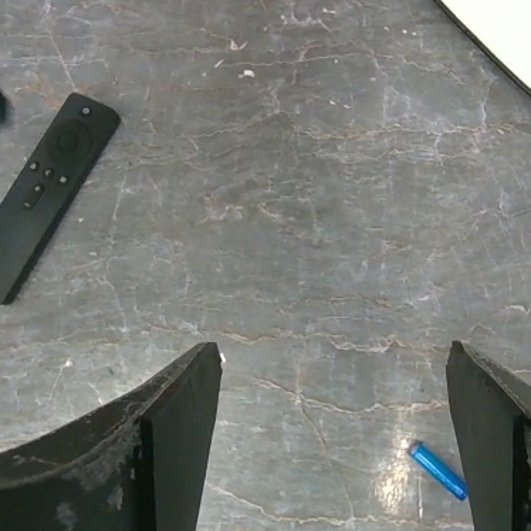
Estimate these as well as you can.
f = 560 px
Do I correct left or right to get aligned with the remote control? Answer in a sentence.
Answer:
In the photo, the remote control is found to the left of the gripper.
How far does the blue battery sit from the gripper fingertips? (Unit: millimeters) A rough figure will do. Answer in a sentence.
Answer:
The blue battery is located 213 mm from the end effector's fingertips.
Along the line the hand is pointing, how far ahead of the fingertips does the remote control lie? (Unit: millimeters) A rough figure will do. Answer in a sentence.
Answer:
Ignoring sideways offset, the remote control is ahead of the fingertips along the tool axis by 182 mm.
